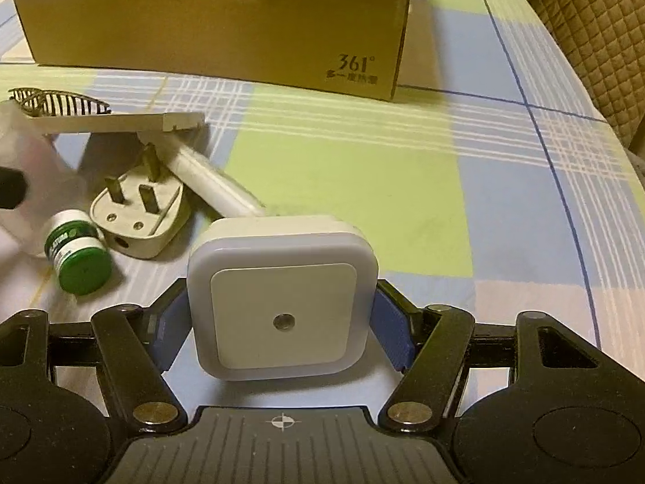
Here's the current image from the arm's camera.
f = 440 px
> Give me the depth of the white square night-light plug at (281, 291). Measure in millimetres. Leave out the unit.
124
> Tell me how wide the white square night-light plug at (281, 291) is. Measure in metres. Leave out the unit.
0.055
